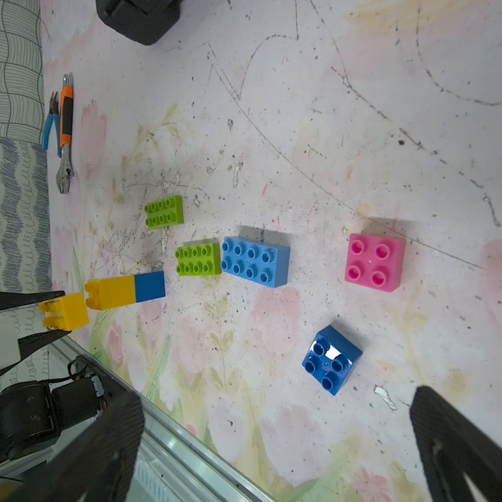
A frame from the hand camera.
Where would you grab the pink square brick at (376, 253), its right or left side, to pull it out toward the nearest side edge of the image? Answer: right
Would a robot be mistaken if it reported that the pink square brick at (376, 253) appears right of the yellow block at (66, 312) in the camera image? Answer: no
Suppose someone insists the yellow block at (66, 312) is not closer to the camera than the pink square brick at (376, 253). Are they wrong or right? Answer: right
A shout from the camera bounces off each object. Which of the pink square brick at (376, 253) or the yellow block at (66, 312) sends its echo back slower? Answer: the yellow block
